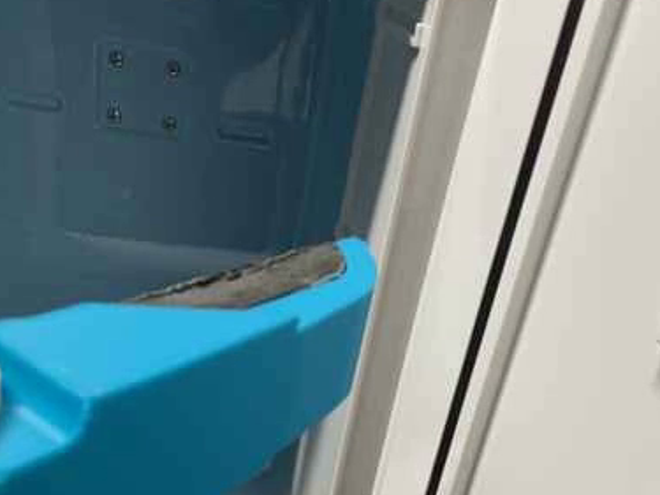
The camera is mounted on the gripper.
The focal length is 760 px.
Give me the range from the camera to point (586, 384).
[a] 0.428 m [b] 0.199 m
[b]
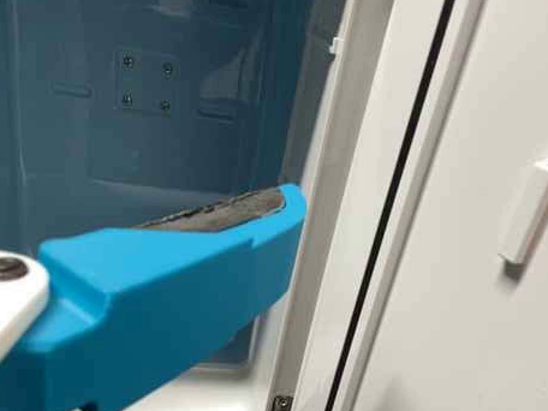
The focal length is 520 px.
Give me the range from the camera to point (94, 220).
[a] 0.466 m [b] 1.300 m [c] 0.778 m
[a]
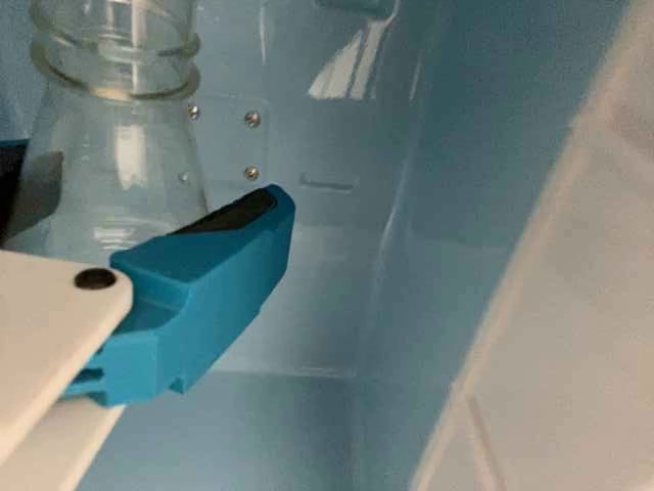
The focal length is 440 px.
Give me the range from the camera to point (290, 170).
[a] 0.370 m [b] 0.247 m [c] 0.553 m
[b]
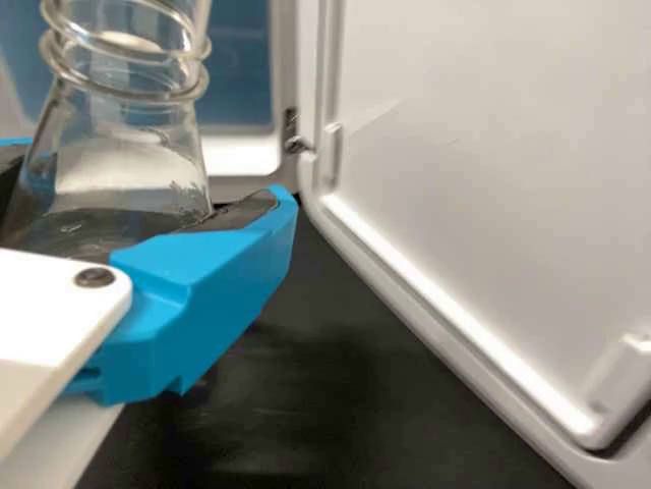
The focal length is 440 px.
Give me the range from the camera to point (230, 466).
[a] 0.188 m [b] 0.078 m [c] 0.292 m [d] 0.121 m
[a]
